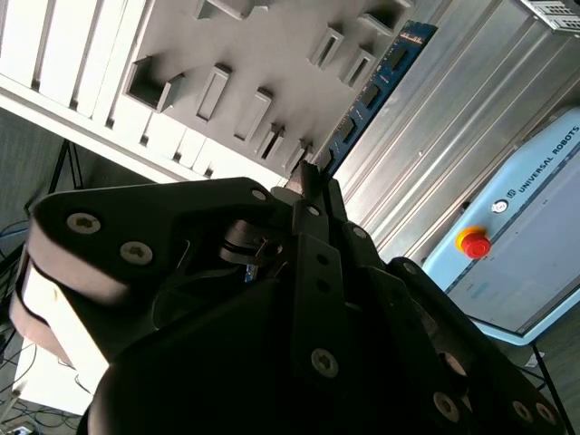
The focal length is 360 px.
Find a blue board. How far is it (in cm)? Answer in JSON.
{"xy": [408, 45], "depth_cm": 14.6}
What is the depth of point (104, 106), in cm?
38.4
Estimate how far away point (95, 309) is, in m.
0.072
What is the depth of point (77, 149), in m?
1.240
